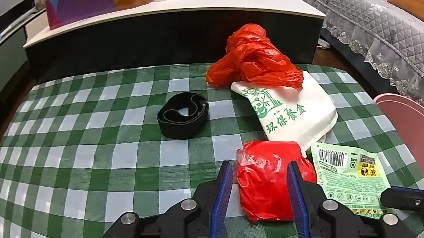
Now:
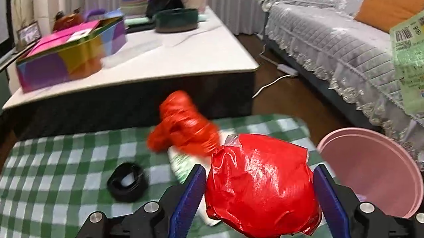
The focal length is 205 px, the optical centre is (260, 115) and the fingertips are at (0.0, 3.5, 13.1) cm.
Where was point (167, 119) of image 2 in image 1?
[240, 48]
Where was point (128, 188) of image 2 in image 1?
[186, 119]
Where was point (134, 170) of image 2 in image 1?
[194, 100]
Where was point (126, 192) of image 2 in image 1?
[185, 124]
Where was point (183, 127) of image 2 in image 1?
[260, 56]
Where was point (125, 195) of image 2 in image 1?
[181, 127]
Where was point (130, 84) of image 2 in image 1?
[189, 13]
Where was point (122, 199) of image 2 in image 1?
[175, 135]
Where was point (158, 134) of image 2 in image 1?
[223, 66]
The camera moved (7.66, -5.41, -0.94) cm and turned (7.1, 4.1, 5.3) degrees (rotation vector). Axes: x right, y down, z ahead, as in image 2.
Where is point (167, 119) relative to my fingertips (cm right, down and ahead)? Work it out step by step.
Match in image 1: (240, 48)
Lens distortion: too large to triangulate
Depth by eye ≈ 25.0 cm
Right of the camera ≈ -12.3 cm
Down from the camera ≈ 0.6 cm
From the fingertips = (right, down, depth) - fingertips = (-12.3, 0.6, 25.0) - (0.0, 3.5, 13.1) = (-12.3, -2.9, 11.9) cm
If I closed now, would that point be between the fingertips? no
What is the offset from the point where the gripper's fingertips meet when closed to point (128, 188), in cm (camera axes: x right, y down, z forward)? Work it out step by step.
Match in image 1: (186, 119)
Lens distortion: too large to triangulate
Depth by eye ≈ 20.5 cm
Right of the camera ≈ -16.5 cm
Down from the camera ≈ 9.1 cm
From the fingertips = (right, down, depth) - fingertips = (-16.5, 9.1, 20.5) - (0.0, 3.5, 13.1) = (-16.5, 5.6, 7.4) cm
If I closed now, would that point be between the fingertips? no
